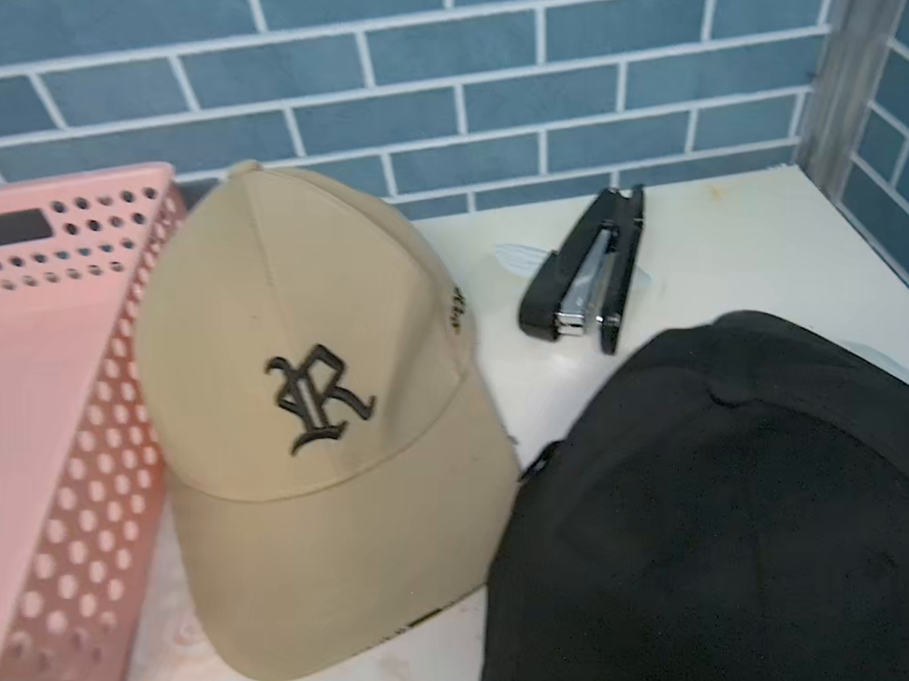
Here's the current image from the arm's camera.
> I'm about to grab the beige cap at pixel column 312, row 401. How wide is it? In cm, please. Roughly is fine. Don't use digits.
seventeen centimetres
> ok so the beige cap at pixel column 312, row 401 and the black cap at pixel column 738, row 541, which one is further away from the camera in this shot
the beige cap
